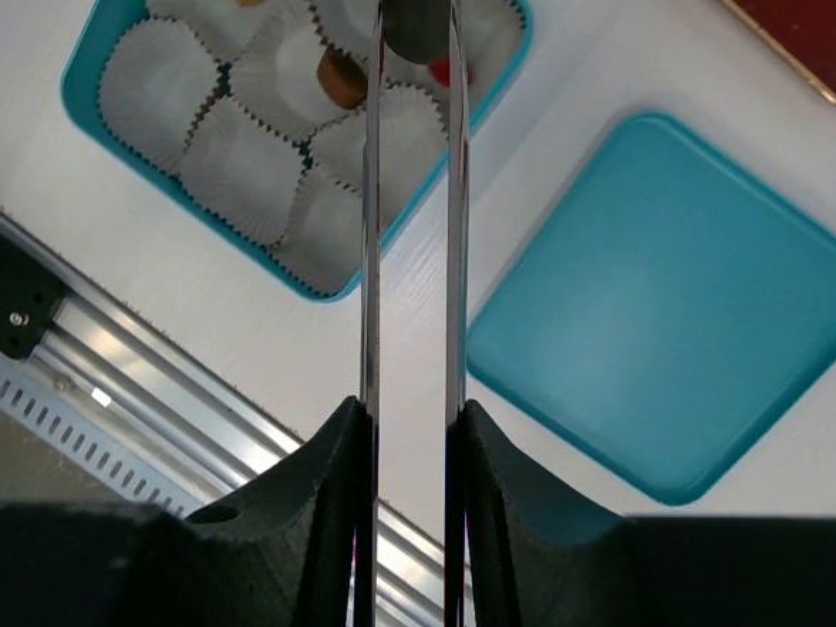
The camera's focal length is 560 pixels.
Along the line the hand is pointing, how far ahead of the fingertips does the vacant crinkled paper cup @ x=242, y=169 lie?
Still 21.0 centimeters.
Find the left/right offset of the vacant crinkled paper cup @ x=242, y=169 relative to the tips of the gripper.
10.7 centimeters to the left, approximately.
